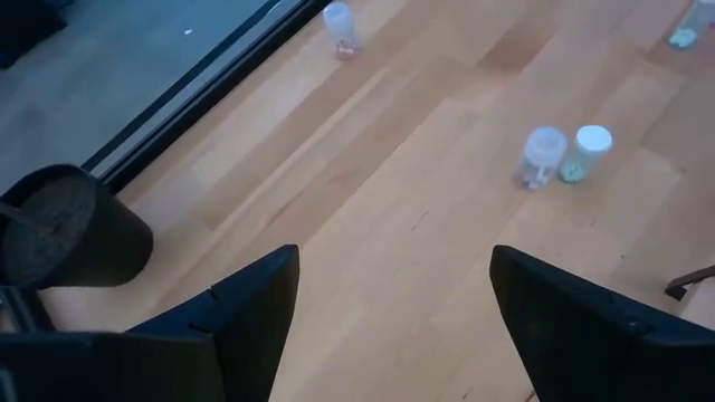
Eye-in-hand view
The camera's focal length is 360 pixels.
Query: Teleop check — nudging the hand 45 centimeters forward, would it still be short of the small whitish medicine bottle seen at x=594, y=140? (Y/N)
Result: N
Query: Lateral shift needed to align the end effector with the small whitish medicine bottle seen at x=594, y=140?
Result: 18.6 centimeters to the right, more or less.
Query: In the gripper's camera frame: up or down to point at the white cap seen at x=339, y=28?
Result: Up, in its own frame.
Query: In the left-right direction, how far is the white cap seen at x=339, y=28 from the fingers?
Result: Best guess: 3.8 centimeters to the left.
